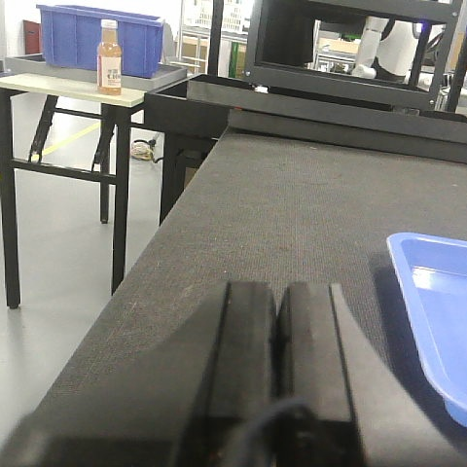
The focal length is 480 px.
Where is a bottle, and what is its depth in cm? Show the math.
Location: (110, 58)
Edge pixels: (109, 20), (109, 93)
Span in the image = 93 - 20 = 73 px
Real span: about 19.4 cm
Depth = focal length * real span / span in the image = 480 * 19.4 / 73 = 127.6 cm
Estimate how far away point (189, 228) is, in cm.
52.2
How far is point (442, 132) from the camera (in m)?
0.954
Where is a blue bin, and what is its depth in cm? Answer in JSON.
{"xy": [66, 33], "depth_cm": 146.8}
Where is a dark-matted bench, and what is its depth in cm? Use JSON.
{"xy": [289, 195], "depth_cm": 67.2}
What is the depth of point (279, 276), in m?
0.448
